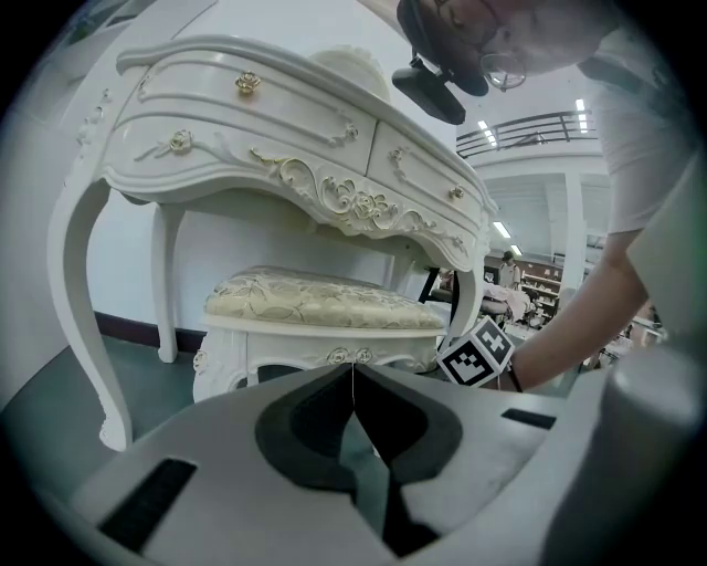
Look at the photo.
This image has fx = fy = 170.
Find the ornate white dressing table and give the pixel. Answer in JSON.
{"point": [275, 144]}
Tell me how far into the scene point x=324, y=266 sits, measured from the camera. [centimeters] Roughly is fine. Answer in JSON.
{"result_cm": 66}
